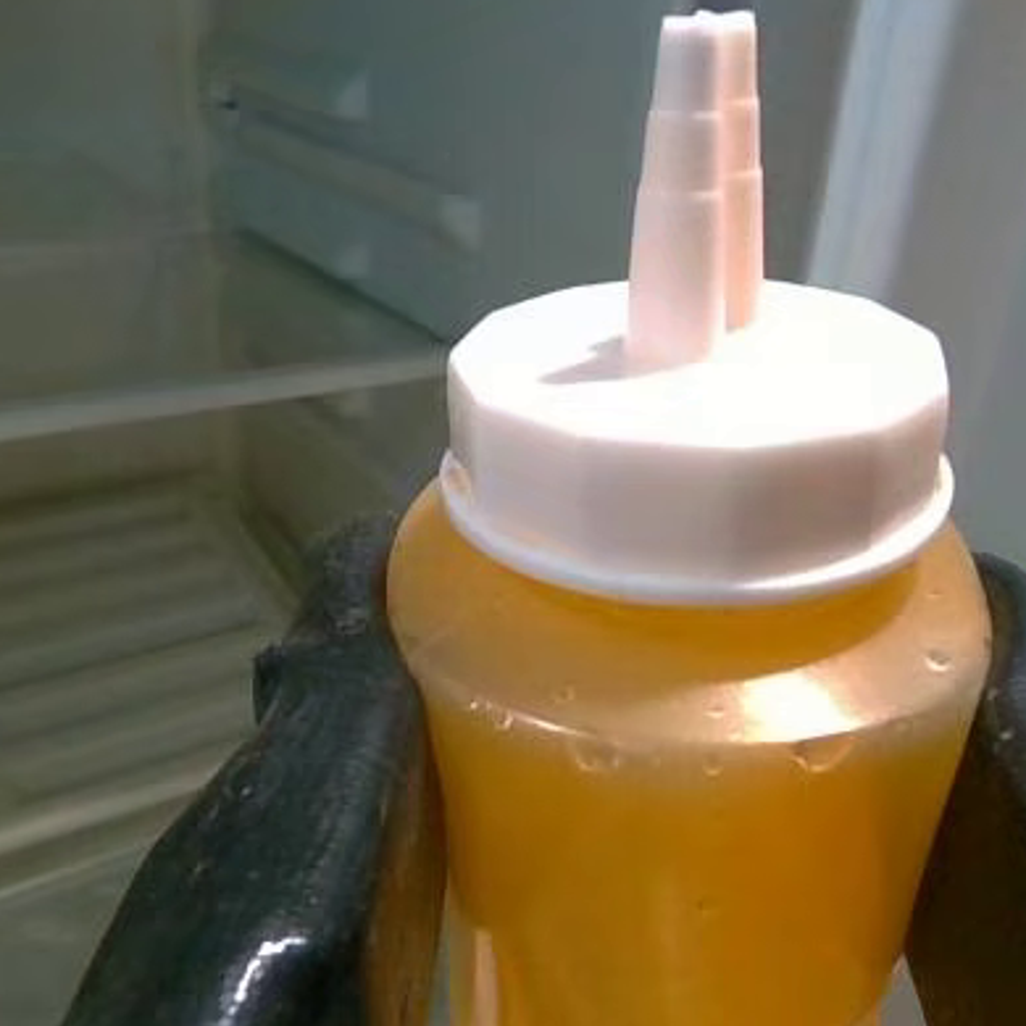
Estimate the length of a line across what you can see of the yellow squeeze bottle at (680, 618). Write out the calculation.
Physical size ~ 4.1 cm
Edges: (406, 653), (978, 582)
Apparent size = sqrt((978 - 406)**2 + (653 - 582)**2) = 576 px
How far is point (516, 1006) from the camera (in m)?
0.080
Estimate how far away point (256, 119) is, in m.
0.488
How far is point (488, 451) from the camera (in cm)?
6.6
